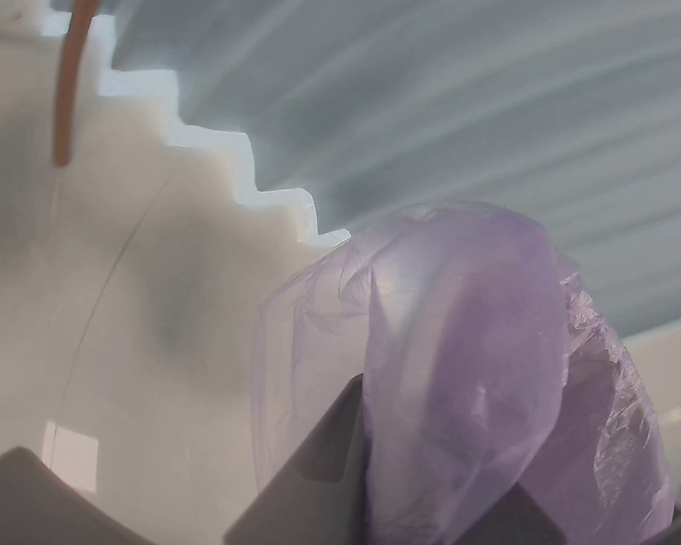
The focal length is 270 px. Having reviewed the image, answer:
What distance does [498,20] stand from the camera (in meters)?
0.245

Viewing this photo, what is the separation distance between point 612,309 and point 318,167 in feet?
4.254

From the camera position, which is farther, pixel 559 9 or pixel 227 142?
pixel 227 142

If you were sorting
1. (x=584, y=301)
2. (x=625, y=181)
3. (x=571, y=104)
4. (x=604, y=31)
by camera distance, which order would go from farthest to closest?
(x=625, y=181)
(x=571, y=104)
(x=604, y=31)
(x=584, y=301)

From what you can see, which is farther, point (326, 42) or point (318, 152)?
point (318, 152)

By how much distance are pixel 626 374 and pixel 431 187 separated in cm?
48.3

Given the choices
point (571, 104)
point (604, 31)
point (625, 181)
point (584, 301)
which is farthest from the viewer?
point (625, 181)

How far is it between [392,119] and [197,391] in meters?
0.555

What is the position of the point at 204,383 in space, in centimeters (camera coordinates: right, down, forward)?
(-23.8, 19.3, 44.7)

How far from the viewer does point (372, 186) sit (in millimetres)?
604

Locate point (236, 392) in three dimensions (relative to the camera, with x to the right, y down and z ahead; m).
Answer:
(-0.196, 0.223, 0.488)

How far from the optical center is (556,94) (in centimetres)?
32.2

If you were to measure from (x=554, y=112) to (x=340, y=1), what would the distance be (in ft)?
1.340

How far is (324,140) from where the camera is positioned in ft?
1.530

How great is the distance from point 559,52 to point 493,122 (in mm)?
174

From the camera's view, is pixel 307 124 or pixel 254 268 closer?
pixel 307 124

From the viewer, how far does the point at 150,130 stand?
1.448ft

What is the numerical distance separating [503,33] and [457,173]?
0.893ft

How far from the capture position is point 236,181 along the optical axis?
586 millimetres

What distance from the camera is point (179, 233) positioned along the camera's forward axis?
0.474m

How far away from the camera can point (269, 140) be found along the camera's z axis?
0.538 m

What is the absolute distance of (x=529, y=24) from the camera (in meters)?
0.227

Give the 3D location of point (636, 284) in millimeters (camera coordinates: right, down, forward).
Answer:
(1091, 86, 660)
